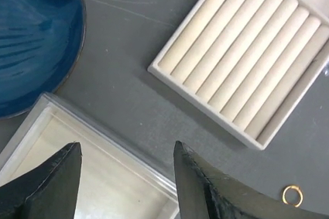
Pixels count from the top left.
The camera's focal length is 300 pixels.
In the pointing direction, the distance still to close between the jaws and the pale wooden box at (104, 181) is 0.040 meters.
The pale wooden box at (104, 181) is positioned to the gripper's left.
